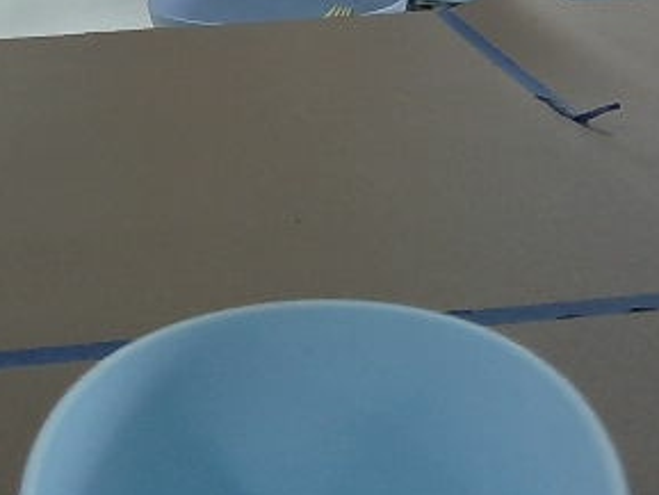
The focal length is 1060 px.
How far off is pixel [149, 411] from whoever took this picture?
16.8 cm
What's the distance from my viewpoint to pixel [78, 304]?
34.7 cm
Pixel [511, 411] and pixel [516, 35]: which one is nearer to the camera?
pixel [511, 411]
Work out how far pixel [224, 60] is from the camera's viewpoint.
60.7 cm
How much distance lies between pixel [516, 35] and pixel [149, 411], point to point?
51.1 cm
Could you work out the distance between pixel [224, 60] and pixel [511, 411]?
46.9 cm
